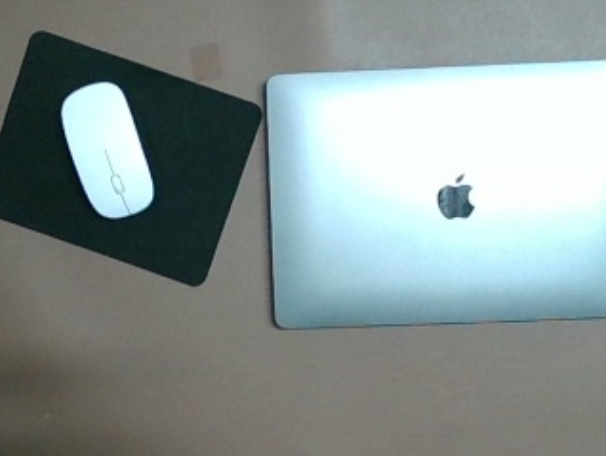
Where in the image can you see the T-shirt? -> Not in this picture.
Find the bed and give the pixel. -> Can't see any bed.
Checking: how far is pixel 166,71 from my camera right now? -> About 619 mm.
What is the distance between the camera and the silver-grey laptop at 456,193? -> About 631 mm.
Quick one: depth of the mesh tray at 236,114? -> Not visible.
